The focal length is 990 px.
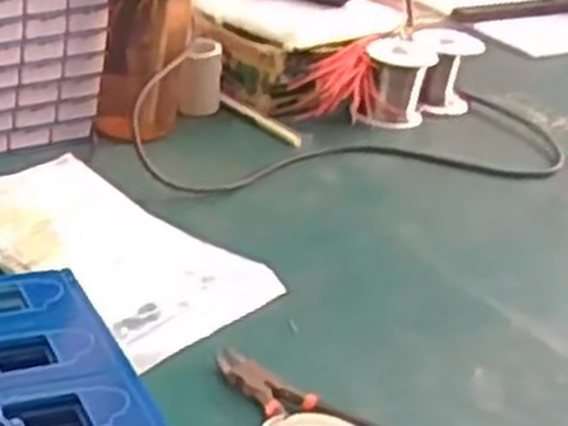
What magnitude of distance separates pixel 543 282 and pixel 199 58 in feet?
1.15

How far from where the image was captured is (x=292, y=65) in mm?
944

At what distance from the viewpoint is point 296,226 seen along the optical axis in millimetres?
779

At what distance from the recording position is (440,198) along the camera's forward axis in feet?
2.84

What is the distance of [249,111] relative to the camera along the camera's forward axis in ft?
3.06

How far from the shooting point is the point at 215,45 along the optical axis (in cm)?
92.3

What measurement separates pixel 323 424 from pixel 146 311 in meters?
0.17

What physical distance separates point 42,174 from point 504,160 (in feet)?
1.46

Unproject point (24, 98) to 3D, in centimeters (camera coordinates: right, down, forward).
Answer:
(-21.4, -9.6, 80.5)

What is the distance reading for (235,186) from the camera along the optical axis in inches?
32.51

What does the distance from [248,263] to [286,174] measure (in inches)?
6.88

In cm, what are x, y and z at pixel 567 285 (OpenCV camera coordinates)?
(19.6, 5.2, 77.7)

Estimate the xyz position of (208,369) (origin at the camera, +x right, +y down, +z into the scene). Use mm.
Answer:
(-46, 95, 608)

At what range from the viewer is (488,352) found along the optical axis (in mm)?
685

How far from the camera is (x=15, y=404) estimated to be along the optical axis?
384 mm

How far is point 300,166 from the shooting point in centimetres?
87.9

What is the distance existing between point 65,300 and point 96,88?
1.397 ft

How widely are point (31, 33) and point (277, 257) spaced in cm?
26.6
